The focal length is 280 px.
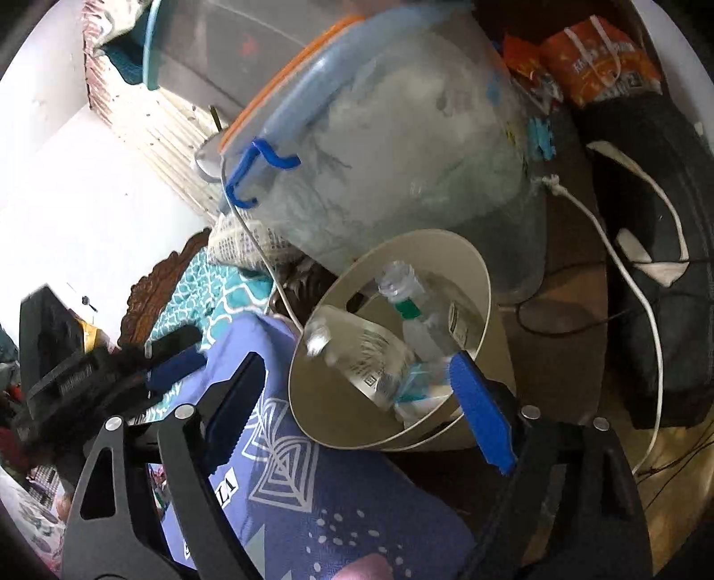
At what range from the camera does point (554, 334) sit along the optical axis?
292 millimetres

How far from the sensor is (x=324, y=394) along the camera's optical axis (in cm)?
27.2

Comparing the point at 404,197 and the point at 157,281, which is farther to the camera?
the point at 157,281

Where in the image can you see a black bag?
(644, 280)

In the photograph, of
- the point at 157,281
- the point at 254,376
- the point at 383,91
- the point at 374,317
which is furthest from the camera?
the point at 157,281

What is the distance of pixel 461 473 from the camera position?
261 millimetres

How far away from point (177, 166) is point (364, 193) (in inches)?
86.06

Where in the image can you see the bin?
[338, 420]

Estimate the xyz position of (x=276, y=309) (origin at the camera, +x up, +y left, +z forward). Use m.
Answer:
(-0.045, 0.164, 0.555)

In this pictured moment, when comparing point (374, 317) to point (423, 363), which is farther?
point (374, 317)

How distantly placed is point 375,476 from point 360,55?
0.33 metres

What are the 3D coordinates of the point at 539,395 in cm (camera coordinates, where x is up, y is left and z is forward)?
(-13.2, -22.6, 26.6)

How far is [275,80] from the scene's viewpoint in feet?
0.67

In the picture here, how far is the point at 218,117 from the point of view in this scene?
34.8 cm

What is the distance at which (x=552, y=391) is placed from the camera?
0.839 ft

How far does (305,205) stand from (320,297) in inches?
10.96

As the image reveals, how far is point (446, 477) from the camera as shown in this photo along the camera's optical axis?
268 millimetres

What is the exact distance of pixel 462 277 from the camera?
9.77 inches

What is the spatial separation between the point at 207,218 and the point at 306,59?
97.04 inches
